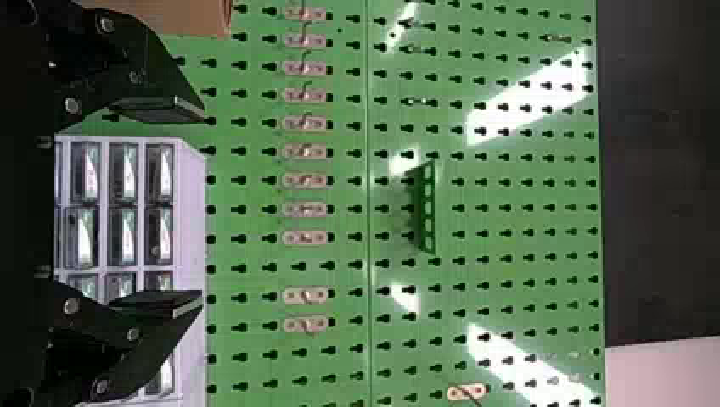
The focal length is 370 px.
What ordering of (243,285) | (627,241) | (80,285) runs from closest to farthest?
(80,285)
(243,285)
(627,241)

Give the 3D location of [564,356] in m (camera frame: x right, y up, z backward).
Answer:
(0.422, -0.313, -0.756)

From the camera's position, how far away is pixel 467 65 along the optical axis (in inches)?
29.03

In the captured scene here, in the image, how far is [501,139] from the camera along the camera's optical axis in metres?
0.745

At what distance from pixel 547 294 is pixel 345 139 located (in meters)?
0.519

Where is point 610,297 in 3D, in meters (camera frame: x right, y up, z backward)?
(0.570, -0.209, -0.832)

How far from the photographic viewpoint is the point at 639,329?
84.4cm

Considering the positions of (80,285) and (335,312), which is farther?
(335,312)

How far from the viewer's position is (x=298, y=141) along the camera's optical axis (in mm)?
669

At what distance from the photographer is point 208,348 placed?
627 millimetres

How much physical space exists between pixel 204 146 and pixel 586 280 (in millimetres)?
805

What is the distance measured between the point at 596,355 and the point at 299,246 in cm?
67.1

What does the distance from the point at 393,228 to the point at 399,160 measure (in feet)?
0.429

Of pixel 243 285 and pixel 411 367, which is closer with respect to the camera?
pixel 243 285

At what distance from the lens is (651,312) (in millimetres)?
846

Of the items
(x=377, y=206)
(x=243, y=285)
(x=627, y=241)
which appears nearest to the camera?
(x=243, y=285)

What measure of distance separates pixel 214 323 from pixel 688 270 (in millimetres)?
1053

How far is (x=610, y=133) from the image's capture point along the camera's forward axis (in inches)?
32.15

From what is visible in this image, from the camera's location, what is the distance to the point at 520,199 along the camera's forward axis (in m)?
0.748

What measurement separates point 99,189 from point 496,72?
0.721 m

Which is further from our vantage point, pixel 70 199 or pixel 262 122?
pixel 262 122

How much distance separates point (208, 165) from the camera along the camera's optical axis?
0.637m

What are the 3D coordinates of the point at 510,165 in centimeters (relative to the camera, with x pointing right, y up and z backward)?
(30.3, 8.5, -74.7)
